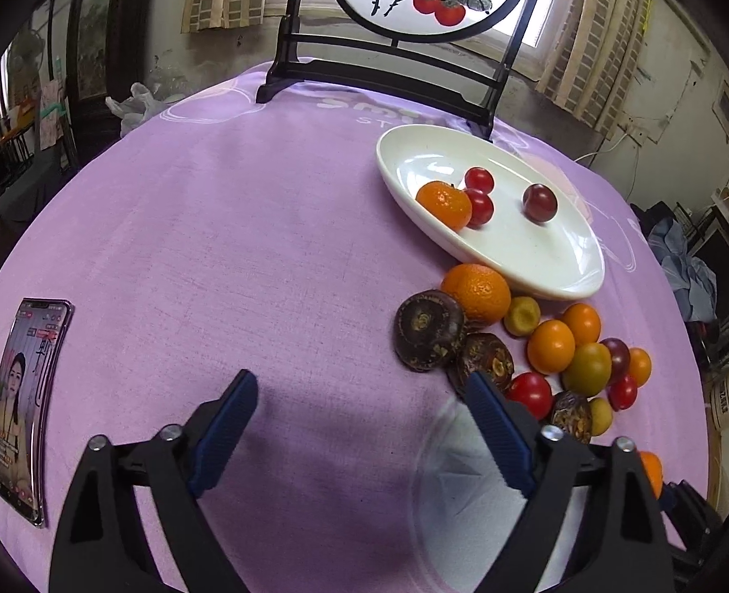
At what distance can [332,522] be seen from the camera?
0.102 m

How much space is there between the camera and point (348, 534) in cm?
9.9

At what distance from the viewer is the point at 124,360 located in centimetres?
11.8

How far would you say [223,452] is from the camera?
2.87 inches

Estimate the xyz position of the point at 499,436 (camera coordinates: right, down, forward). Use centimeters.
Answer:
(4.5, 4.6, 8.0)

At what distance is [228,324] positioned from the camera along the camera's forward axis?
0.147 meters

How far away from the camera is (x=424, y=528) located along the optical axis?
0.105 m

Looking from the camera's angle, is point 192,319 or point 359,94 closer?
point 192,319

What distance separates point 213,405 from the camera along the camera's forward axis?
8.1 cm

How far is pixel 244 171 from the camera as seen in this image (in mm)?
223

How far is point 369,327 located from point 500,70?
16.68 inches

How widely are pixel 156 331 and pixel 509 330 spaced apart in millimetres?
221

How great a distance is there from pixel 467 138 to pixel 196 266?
332 mm

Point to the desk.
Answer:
[186,230]

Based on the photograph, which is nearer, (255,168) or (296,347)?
(296,347)

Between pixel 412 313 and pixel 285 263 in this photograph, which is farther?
pixel 285 263

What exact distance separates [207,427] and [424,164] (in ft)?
0.963

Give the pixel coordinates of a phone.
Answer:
(24, 401)

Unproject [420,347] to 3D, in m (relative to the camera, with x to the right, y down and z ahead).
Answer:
(0.028, 0.026, 0.143)
